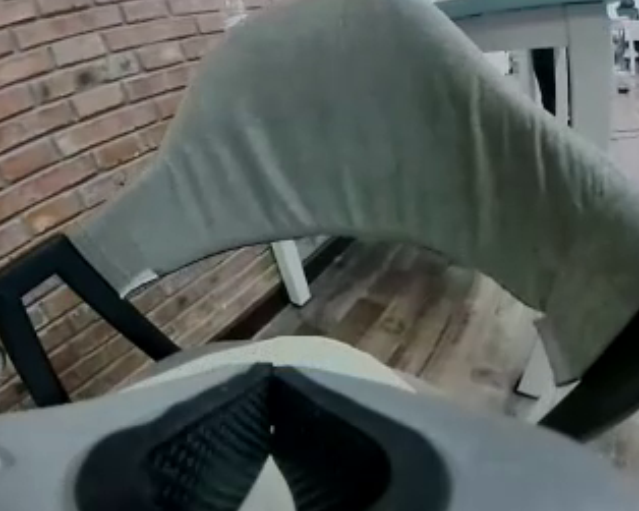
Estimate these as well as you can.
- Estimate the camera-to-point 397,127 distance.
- About 25.1 centimetres.
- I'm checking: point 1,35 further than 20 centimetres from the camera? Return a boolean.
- true
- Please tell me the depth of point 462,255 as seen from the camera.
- 25.5 centimetres.
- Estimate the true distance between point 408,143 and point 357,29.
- Somewhere around 11.3 centimetres.
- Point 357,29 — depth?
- That's 23.2 centimetres.
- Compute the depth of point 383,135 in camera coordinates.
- I'd say 26.3 centimetres.
